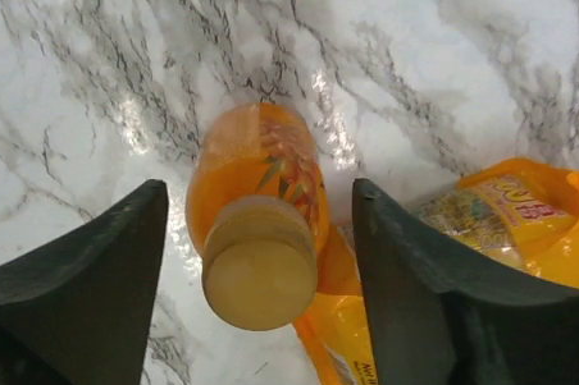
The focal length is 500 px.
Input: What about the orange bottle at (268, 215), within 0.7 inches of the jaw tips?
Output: yes
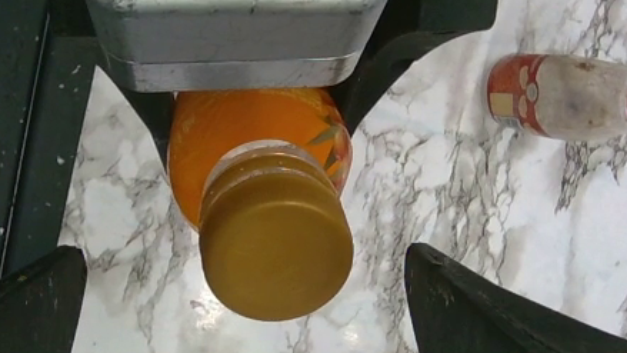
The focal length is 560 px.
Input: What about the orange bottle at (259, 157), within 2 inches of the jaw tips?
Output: yes
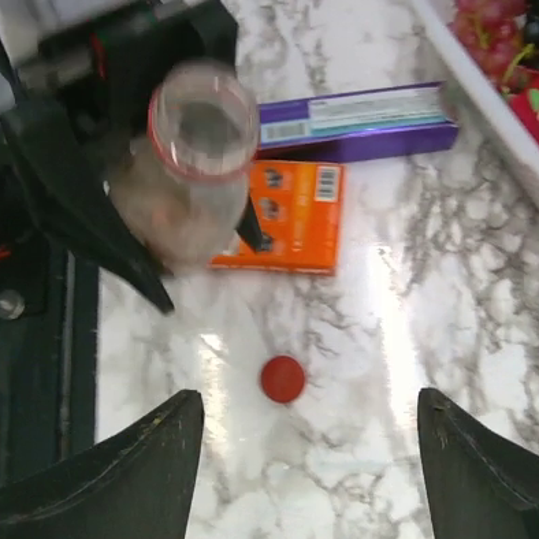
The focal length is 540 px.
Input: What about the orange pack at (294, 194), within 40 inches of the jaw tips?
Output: yes
